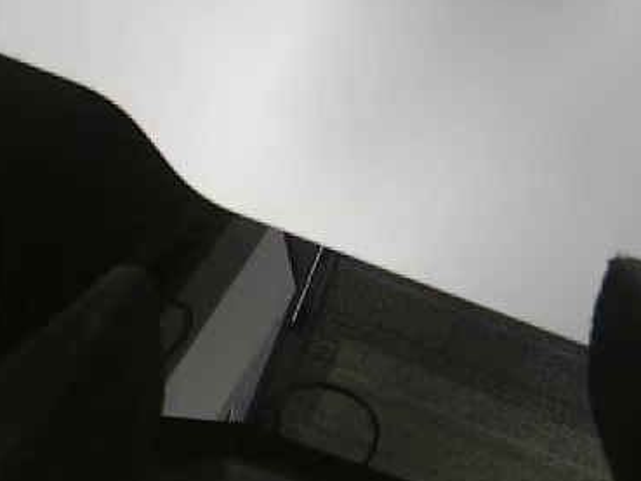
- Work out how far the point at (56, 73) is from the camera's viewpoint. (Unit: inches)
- 12.4 in
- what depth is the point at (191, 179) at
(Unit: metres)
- 0.323 m
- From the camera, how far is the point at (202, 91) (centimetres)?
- 31.2 cm
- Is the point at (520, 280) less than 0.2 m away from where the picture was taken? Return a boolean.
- false
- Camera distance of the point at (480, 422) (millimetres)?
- 1121 mm
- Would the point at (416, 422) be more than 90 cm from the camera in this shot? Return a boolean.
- true
